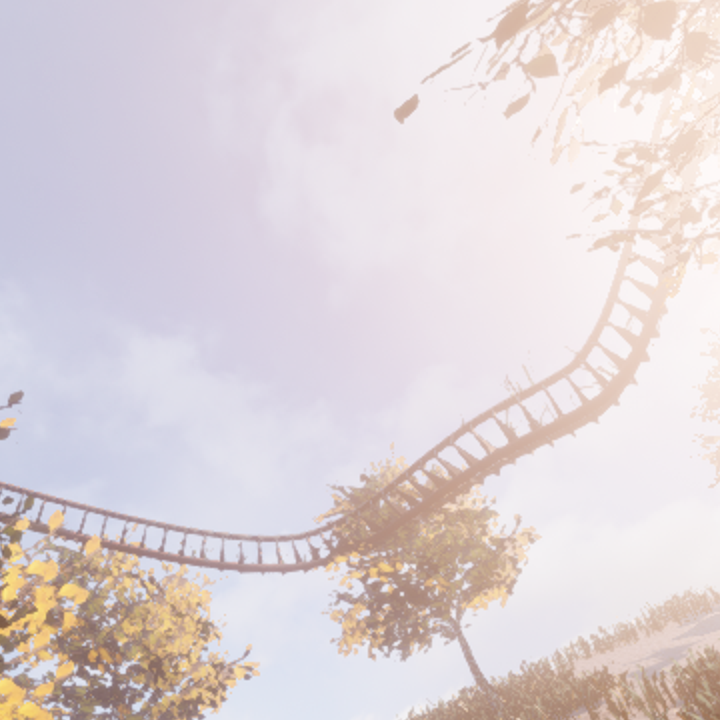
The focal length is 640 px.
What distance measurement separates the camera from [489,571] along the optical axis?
82.6 ft

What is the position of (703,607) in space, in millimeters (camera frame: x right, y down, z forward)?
(20388, 15047, 37580)

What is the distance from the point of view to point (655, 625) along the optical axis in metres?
34.5

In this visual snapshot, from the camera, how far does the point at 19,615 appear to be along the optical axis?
1551 cm

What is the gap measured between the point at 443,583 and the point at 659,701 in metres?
8.58

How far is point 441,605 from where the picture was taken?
25.0 meters

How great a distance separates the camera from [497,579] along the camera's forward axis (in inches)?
1015

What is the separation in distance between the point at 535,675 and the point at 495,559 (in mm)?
8284

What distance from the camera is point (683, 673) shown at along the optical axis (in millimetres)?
15963

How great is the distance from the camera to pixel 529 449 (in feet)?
71.9

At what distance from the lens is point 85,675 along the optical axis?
77.6ft

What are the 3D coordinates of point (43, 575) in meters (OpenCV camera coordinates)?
(-9.65, 6.65, 18.32)

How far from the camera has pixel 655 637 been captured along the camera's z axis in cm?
3325

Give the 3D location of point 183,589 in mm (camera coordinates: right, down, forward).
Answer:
(-8116, 10651, 27772)
